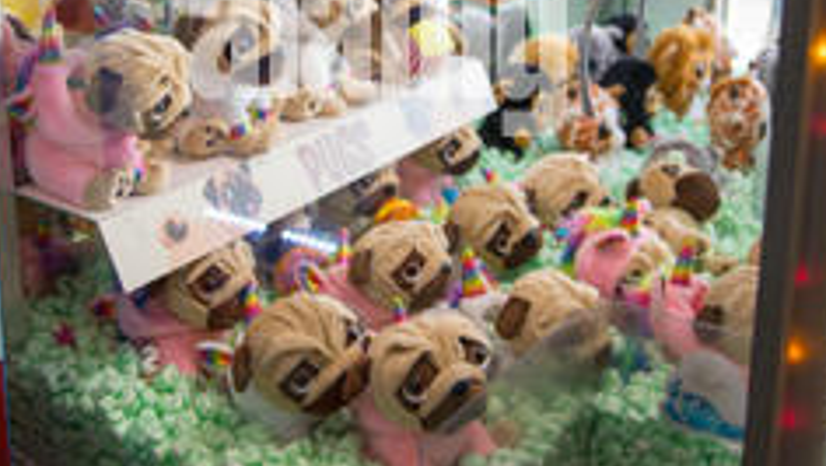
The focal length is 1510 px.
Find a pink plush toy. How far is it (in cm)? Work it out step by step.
Pixel: (99, 113)
Edge pixels: (43, 187), (159, 36)
Apparent size = sqrt((159 - 43)^2 + (187 - 36)^2) = 190 px
True size: about 19.9 cm
Distance from the camera = focal length * true size / apparent size = 1510 * 19.9 / 190 = 158.2 cm
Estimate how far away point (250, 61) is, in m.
1.724
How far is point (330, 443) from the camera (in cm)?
153.5
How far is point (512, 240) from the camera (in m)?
1.871
